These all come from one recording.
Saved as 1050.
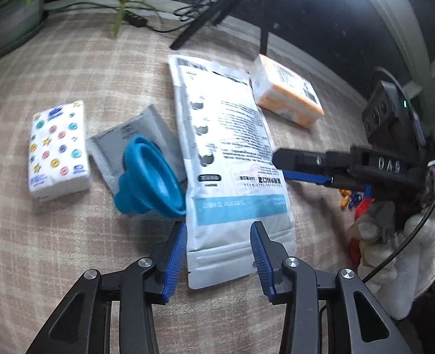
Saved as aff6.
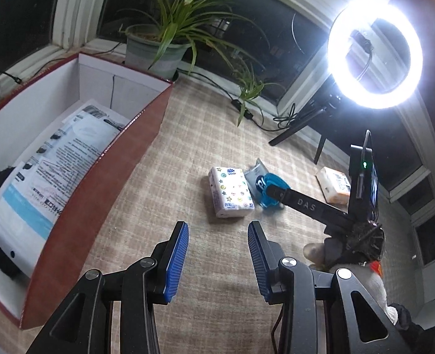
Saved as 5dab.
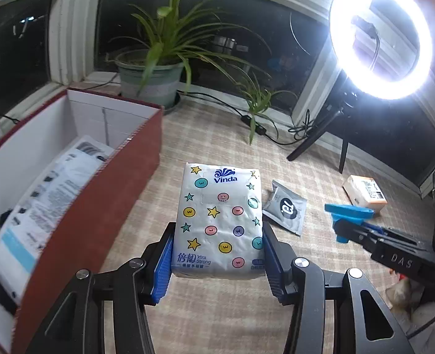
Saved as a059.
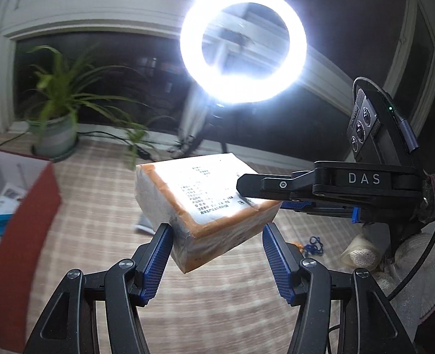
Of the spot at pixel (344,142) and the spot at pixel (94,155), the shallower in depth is the spot at pixel (94,155).
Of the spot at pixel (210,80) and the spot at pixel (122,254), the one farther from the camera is the spot at pixel (210,80).
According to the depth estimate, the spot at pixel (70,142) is 36 centimetres from the camera.
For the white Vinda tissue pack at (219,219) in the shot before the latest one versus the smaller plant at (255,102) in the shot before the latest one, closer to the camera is the white Vinda tissue pack.
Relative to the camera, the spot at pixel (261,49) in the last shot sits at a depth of 40 centimetres.
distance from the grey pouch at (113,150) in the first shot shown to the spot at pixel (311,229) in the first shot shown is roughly 24 centimetres
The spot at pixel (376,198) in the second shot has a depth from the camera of 14 centimetres.
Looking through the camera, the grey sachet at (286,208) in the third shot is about 28 centimetres away.
